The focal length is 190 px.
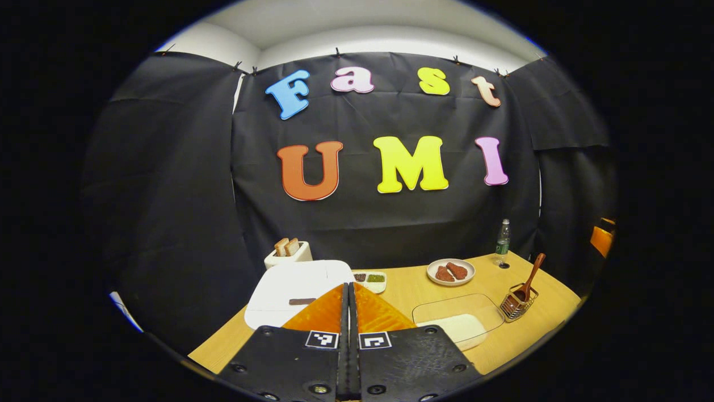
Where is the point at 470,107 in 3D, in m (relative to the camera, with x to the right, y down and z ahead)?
(0.591, -0.560, 0.682)

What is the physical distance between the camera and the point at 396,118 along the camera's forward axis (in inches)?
29.53

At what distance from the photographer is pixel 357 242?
30.75 inches

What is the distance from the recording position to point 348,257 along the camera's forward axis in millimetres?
782

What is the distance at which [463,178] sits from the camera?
73.0cm

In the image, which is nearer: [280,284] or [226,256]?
[280,284]

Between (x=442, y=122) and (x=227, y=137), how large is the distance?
1069mm

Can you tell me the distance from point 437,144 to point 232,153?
1001 mm

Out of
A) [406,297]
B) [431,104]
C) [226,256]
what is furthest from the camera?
[431,104]

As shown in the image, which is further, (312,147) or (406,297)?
(312,147)

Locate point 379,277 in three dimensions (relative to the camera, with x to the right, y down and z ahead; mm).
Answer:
(83, 312, 596)

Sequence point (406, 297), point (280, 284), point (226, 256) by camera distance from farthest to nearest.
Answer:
point (226, 256) > point (406, 297) > point (280, 284)

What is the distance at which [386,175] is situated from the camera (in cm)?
77.4

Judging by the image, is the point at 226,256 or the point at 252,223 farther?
the point at 252,223

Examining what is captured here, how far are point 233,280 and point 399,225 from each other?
84.3cm

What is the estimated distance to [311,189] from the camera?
0.78m

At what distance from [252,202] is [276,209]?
0.425 ft

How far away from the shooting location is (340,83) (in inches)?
29.04

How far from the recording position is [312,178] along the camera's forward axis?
31.04 inches

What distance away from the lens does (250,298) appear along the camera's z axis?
685mm

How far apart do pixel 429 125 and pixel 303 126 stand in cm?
60.0

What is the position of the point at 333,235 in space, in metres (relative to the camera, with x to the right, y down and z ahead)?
(-0.104, 0.175, 0.781)

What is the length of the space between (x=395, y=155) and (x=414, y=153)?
0.289ft
